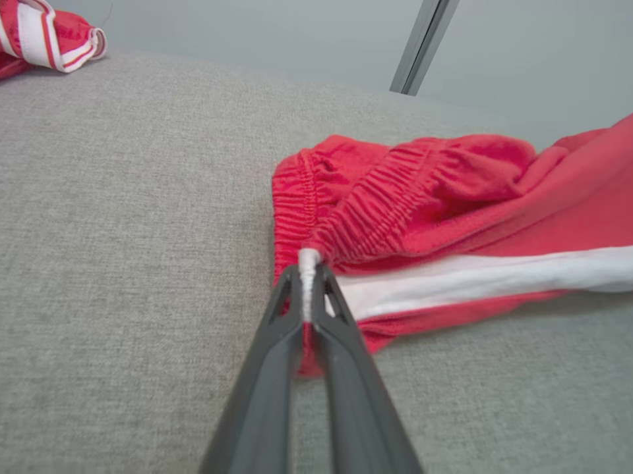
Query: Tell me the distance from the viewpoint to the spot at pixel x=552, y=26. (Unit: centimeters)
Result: 59.4 cm, roughly.
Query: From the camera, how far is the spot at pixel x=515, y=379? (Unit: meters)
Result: 0.137 m.
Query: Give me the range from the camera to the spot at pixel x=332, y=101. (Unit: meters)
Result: About 0.291 m from the camera.
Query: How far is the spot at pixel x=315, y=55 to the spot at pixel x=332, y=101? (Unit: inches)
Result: Estimated: 14.2 in.
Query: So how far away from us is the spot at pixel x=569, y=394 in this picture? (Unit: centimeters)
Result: Close to 13.9 cm.
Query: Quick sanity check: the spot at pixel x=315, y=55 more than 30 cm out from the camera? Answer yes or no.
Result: yes
